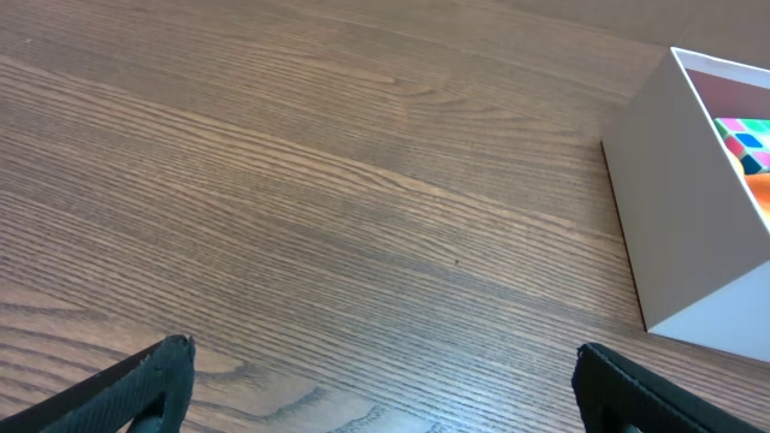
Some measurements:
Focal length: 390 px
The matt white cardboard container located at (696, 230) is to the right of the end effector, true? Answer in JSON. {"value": true}
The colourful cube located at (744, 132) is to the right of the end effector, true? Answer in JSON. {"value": true}
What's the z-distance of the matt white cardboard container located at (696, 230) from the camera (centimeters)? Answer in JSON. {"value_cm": 21.5}
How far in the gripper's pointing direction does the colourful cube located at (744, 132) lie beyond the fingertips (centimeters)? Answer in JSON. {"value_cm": 22.2}
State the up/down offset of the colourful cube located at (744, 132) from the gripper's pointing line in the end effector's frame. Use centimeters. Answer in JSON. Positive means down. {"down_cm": -0.1}
